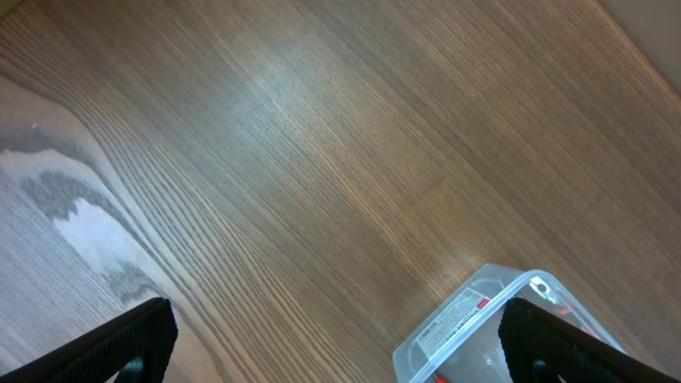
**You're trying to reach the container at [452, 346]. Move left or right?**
right

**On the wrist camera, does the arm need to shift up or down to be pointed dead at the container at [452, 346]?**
down

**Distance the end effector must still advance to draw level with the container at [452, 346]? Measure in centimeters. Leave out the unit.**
14.0

